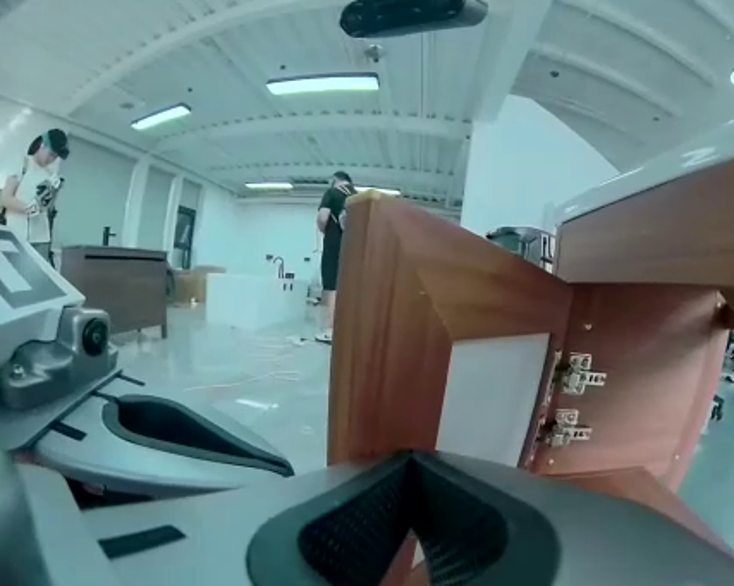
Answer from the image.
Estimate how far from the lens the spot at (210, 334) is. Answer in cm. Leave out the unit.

253.4

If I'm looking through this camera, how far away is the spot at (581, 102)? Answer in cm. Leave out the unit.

450.2

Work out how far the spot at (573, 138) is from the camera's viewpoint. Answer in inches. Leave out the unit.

122.4

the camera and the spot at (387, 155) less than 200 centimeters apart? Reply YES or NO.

NO

